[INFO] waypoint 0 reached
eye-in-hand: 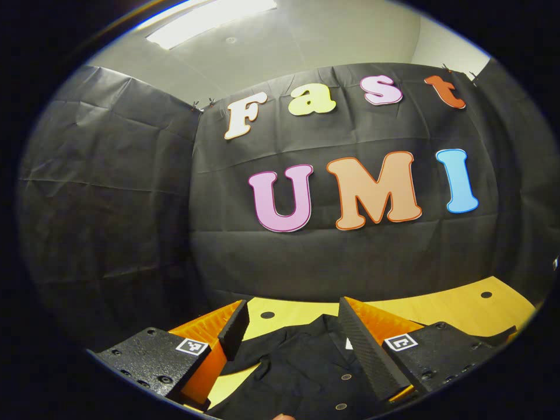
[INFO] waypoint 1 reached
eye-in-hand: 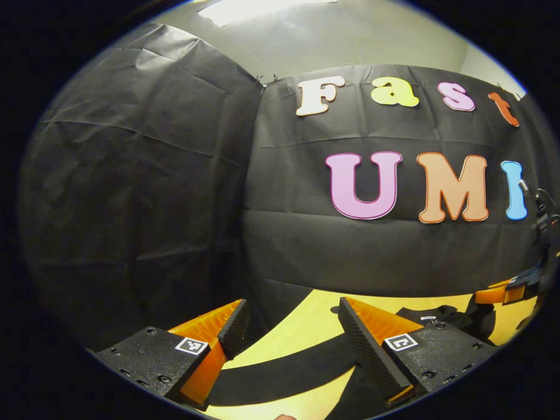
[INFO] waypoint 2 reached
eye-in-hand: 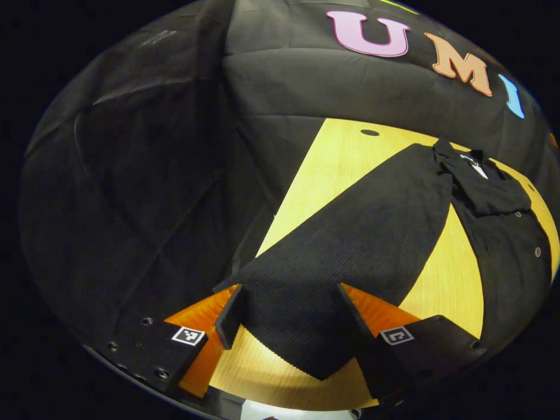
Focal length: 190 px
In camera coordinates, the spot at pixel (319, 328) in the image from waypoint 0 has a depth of 41.6 centimetres.
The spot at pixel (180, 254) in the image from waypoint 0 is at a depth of 84.2 centimetres.
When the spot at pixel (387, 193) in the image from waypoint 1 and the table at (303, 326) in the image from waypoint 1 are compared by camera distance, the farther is the spot at pixel (387, 193) in the image from waypoint 1.
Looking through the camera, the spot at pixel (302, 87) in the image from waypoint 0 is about 75.4 centimetres away.
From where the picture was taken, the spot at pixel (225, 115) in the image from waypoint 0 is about 97.1 centimetres away.
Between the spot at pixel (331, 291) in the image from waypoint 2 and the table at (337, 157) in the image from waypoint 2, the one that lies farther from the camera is the table at (337, 157) in the image from waypoint 2.
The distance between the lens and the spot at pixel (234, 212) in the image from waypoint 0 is 85.3 centimetres.
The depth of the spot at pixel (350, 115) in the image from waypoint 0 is 64.8 centimetres.
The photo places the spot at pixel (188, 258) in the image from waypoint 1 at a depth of 57.6 centimetres.
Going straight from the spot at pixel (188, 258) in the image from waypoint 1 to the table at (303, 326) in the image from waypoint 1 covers 45.3 centimetres.
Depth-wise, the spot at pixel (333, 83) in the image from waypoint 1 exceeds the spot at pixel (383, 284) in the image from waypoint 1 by 16.2 centimetres.
